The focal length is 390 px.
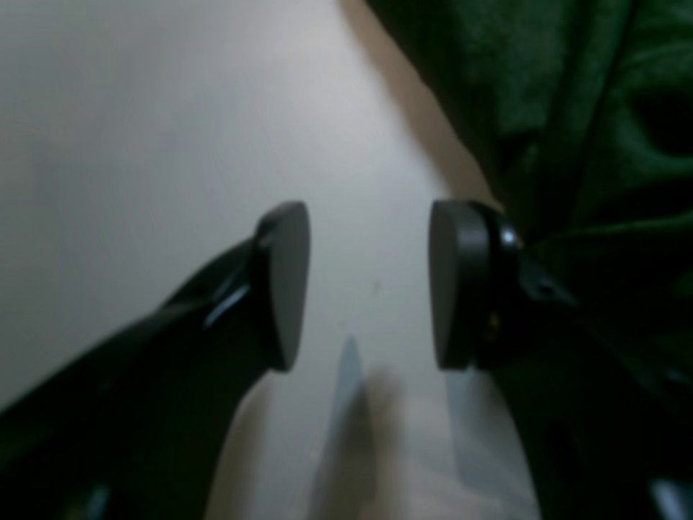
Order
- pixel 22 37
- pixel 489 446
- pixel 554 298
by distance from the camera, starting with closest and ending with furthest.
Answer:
pixel 554 298
pixel 489 446
pixel 22 37

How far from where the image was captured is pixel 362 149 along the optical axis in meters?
0.14

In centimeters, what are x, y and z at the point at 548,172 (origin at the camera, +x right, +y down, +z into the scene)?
(6.6, -2.8, 12.3)

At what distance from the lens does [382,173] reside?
141 mm

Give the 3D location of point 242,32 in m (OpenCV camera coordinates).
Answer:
(-0.040, -0.089, 0.159)

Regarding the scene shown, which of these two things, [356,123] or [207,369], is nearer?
[207,369]

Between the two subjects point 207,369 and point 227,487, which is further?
point 227,487

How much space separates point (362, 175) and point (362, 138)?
1.4cm

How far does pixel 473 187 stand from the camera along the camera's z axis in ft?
0.44

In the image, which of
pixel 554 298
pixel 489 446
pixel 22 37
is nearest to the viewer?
pixel 554 298

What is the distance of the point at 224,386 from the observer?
80 millimetres

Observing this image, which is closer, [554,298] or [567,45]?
[554,298]

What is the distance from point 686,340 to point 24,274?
23.6cm

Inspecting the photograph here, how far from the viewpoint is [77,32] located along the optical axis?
6.80 inches

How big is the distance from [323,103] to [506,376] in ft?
0.38

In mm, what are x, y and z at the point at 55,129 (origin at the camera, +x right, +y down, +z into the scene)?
(-116, -52, 167)

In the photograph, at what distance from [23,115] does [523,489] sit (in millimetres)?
234

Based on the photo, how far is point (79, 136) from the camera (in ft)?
0.54

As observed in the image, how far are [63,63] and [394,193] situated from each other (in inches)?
5.84

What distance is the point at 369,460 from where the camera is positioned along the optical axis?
0.418 ft

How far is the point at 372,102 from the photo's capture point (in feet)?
0.48

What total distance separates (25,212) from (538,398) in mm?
192

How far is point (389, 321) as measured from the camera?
0.13 metres
